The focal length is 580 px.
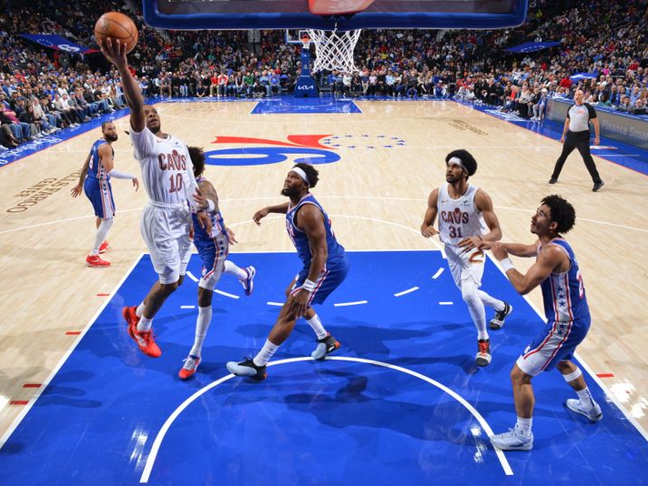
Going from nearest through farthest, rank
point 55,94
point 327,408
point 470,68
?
point 327,408 < point 55,94 < point 470,68

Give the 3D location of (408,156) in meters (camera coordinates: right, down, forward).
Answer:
(1.92, -1.98, 13.21)

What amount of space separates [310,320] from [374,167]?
770 centimetres

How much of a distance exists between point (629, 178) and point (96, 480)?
35.1ft

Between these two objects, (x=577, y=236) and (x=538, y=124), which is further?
(x=538, y=124)

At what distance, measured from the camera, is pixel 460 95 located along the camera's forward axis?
27.1 meters

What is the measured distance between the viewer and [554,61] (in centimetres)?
2775

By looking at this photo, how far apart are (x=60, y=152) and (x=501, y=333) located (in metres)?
12.0

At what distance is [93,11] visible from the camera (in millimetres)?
33841

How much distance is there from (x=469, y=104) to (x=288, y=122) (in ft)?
33.2

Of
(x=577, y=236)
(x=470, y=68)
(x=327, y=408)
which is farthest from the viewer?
(x=470, y=68)

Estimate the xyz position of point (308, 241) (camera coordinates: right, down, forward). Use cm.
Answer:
(-12, -1, 430)

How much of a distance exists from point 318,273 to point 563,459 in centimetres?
195

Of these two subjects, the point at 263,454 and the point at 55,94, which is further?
the point at 55,94

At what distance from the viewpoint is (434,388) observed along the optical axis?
4356 millimetres

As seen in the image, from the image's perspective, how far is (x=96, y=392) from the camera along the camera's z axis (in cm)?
428

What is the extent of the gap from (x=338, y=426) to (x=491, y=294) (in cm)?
272

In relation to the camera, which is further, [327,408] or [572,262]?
[327,408]

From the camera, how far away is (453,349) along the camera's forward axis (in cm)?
492

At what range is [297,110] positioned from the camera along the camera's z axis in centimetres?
2157

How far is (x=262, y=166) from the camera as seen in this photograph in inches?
474

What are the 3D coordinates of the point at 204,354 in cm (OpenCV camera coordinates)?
(-100, 93, 483)

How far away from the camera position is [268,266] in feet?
22.0
